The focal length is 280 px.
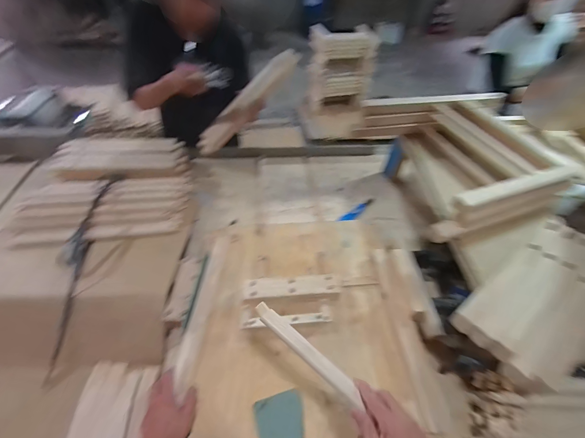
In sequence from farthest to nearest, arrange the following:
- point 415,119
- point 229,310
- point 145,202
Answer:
point 415,119 → point 145,202 → point 229,310

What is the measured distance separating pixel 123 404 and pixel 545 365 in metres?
0.784

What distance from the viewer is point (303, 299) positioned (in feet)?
2.309

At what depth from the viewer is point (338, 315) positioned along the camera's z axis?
27.85 inches

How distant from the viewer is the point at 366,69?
2.468m

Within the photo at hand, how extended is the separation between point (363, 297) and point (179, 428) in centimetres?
48.9

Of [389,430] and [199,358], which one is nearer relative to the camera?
[389,430]

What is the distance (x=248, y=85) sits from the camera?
0.917 m

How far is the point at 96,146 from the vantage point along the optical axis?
978 millimetres

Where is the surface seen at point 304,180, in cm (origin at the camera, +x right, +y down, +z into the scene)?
(4.8, -15.2, 110.1)

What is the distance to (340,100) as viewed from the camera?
262.0cm

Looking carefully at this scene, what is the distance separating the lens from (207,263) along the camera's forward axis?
2.464ft

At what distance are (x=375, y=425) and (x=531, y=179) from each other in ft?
2.264

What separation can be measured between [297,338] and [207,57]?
94.9 cm

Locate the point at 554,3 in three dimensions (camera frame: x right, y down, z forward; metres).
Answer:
(1.034, -0.851, 1.090)

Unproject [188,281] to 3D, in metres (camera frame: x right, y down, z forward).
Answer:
(-0.264, 0.157, 0.699)

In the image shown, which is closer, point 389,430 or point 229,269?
point 389,430

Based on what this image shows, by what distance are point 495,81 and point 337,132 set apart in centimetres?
144.3

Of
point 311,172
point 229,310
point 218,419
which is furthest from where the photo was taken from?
point 311,172

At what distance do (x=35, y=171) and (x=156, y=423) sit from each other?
1.058m

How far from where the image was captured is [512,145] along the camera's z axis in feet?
2.711

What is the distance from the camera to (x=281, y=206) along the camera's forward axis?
39.95 inches

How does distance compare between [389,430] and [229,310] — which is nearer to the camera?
[389,430]
